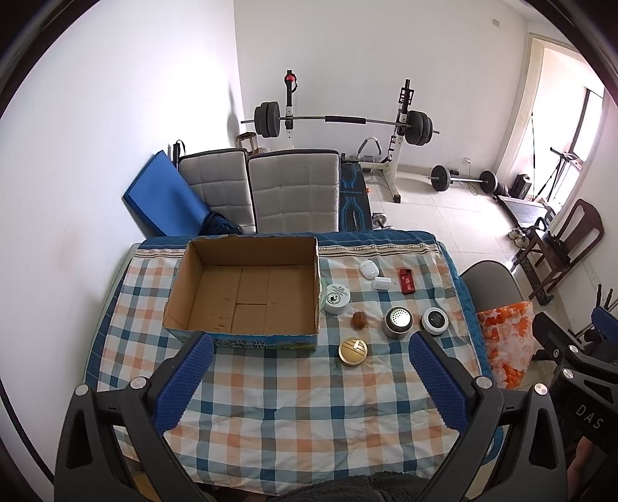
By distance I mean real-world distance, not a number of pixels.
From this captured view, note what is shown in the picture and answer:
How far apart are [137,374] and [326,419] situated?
45.1cm

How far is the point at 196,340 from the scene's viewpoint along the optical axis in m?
0.099

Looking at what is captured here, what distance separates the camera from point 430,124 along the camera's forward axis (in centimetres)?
147.0

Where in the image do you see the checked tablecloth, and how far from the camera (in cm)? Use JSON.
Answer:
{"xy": [294, 402], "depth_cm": 41.0}

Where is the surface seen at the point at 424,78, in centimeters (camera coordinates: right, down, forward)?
(101.1, -163.1, 144.9)

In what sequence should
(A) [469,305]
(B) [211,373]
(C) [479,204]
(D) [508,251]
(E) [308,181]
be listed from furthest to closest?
(C) [479,204] → (D) [508,251] → (E) [308,181] → (A) [469,305] → (B) [211,373]

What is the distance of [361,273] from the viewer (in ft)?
1.987

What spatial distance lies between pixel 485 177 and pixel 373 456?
294.8cm

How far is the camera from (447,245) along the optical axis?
1629mm

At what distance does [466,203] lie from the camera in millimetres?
1994

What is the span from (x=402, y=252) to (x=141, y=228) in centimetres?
94.7

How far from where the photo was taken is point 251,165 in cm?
85.2

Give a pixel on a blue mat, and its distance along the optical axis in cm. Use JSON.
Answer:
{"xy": [162, 201], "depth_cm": 80.3}

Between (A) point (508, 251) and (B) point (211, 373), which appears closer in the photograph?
(B) point (211, 373)

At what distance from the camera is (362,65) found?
143.7cm

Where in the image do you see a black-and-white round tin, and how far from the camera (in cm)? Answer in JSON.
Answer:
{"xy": [435, 321], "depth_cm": 49.5}

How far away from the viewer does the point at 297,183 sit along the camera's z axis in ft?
3.053

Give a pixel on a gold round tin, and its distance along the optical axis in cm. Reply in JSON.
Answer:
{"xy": [352, 350], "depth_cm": 46.2}

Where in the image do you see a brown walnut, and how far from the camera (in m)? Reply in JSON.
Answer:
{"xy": [359, 319], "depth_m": 0.511}

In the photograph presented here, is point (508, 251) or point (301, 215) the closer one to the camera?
point (301, 215)

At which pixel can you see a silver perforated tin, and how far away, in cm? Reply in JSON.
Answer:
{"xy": [398, 323], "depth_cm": 47.3}

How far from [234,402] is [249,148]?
1.922 metres

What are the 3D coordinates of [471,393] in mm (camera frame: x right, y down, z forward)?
(57, 47, 61)
